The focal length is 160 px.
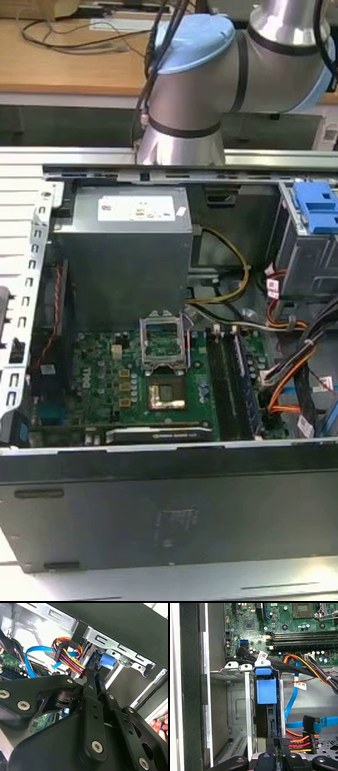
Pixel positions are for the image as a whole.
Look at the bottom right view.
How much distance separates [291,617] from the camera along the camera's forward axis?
312mm

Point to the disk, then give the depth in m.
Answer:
(267,691), 0.173 m

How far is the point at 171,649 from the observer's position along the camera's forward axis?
13.93 inches

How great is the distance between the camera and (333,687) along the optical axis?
247 millimetres

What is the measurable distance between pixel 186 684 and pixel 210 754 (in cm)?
7.6

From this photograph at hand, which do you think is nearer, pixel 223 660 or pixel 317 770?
pixel 317 770

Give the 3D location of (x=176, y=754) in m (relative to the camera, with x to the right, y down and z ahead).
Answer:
(-0.163, 0.142, 0.348)

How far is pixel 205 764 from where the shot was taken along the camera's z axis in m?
0.166

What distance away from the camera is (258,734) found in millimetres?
178

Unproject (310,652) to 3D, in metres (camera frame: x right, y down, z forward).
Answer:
(0.110, -0.068, 0.302)

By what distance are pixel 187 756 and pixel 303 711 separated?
0.233 metres

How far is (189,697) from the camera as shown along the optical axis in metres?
0.163

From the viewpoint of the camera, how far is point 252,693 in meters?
0.180

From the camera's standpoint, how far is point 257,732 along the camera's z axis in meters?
0.178

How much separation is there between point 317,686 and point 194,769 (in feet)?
0.861

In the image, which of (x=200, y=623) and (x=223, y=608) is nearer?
(x=200, y=623)

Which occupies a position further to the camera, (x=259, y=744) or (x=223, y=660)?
(x=223, y=660)

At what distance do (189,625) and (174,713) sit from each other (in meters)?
0.244
